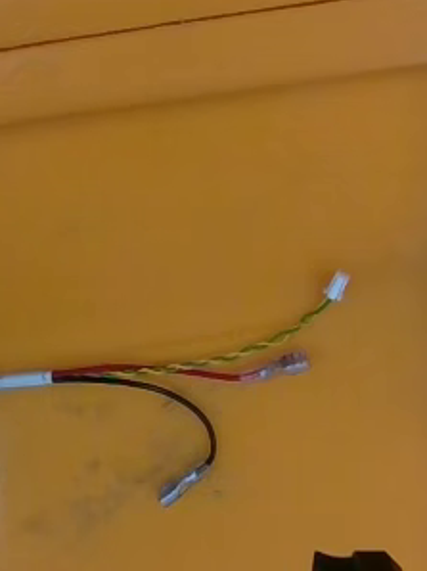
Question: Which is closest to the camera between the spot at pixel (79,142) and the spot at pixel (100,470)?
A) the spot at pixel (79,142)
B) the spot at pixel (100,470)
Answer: A)

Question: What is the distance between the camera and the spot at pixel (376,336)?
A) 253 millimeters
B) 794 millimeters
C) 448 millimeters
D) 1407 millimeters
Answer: A)

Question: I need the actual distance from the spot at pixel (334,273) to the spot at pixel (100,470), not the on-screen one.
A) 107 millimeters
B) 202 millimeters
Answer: A)

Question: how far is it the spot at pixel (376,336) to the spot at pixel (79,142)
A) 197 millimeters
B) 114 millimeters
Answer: B)

